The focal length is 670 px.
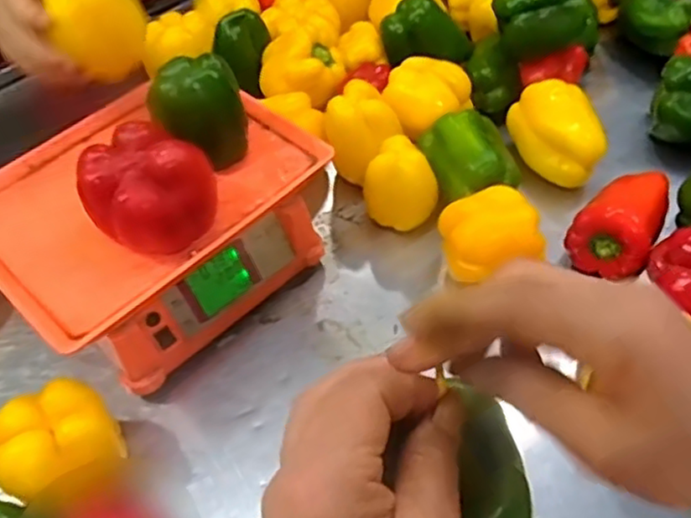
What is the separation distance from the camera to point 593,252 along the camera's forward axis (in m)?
0.646

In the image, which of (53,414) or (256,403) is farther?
(256,403)

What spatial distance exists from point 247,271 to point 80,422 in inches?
7.69

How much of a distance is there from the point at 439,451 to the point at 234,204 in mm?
399

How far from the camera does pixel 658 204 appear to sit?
0.634 m

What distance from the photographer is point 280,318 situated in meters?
0.661

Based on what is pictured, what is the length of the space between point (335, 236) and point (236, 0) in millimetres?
389

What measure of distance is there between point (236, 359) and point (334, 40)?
0.452 metres

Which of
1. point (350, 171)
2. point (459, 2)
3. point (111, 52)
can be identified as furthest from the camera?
point (459, 2)

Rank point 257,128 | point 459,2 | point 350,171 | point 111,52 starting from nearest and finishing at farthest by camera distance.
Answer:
point 111,52 < point 257,128 < point 350,171 < point 459,2

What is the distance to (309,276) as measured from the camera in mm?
703

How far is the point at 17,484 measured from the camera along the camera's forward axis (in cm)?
50.2

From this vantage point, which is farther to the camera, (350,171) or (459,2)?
(459,2)

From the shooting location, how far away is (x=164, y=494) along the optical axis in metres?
0.558

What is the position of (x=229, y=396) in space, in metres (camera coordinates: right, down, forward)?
(-0.108, 0.127, 0.622)

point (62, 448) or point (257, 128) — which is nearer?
point (62, 448)

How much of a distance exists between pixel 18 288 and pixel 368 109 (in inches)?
14.82

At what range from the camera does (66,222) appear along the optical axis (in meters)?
0.621

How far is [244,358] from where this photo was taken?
0.643 m

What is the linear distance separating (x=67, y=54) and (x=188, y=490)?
15.37 inches

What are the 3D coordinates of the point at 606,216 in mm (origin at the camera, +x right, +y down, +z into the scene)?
(243, -39, 615)

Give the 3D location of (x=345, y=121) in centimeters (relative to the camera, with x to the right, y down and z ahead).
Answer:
(0.1, -14.5, 70.3)

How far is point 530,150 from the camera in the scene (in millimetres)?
734
